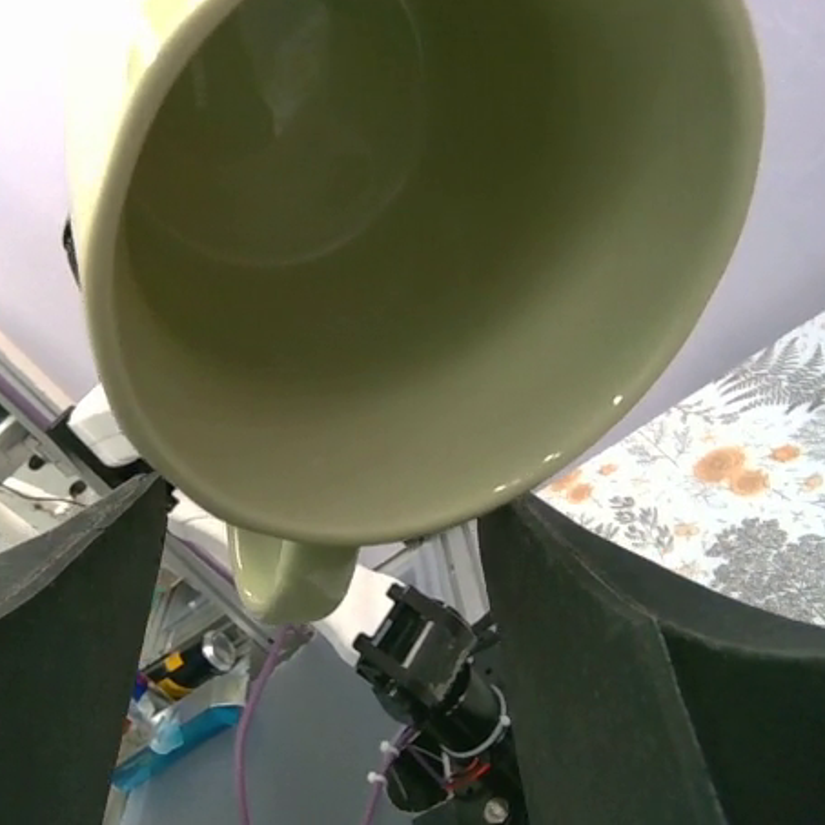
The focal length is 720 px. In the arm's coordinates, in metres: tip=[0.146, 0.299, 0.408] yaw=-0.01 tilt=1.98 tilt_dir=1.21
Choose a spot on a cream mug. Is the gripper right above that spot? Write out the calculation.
Cream mug: at (408, 204)
Spot straight below the gripper: (320, 487)
Offset right in the picture ≈ 0.050 m
Offset up in the picture ≈ 0.027 m
Picture right, in the arm's axes = (cos(yaw), sin(yaw)) = (cos(-0.01), sin(-0.01)) = (1.000, -0.010)
Picture up, in the arm's axes = (-sin(yaw), cos(yaw)) = (0.010, 1.000)
Move = offset right × picture right + offset up × picture up = 0.050 × (1.000, -0.010) + 0.027 × (0.010, 1.000) = (0.050, 0.026) m
Goal = tip + move = (0.146, 0.299) + (0.050, 0.026) = (0.196, 0.325) m
Distance to move = √(0.050² + 0.026²) = 0.056 m
Lined up (within 0.02 m)? 0.056 ≥ 0.02, so no
